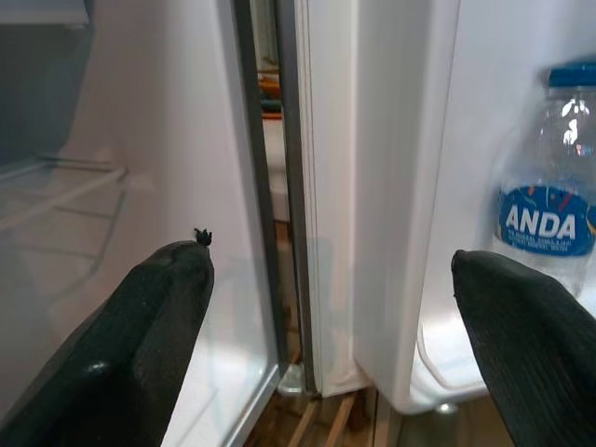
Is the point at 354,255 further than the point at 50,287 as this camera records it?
No

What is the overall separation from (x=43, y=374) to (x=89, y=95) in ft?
0.915

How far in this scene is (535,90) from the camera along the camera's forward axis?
231mm

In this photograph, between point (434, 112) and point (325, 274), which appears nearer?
point (434, 112)

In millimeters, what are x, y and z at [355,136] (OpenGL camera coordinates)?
(32, 52, -224)

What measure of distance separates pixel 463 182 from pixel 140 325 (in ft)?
0.826

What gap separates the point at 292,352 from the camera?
355mm

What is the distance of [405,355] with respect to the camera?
9.77 inches

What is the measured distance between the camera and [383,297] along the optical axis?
0.819 ft

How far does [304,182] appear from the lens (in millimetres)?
243

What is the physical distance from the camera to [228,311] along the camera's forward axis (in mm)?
339

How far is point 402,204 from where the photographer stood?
0.208 metres

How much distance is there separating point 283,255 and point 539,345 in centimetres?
23.1

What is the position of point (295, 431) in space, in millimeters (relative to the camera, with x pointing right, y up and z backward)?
(-4, -187, -345)

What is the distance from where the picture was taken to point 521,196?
235 mm

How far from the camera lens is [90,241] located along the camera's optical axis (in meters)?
0.357

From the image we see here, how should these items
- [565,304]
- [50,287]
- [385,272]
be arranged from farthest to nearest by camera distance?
1. [50,287]
2. [385,272]
3. [565,304]

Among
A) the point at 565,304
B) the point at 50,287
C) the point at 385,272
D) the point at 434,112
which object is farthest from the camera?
the point at 50,287

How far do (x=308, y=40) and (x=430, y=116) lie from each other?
7.8 cm

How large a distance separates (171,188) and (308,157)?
12.1 centimetres

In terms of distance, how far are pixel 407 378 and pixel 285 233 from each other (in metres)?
0.129

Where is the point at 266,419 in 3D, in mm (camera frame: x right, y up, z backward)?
(-31, -182, -357)

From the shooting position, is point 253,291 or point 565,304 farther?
point 253,291
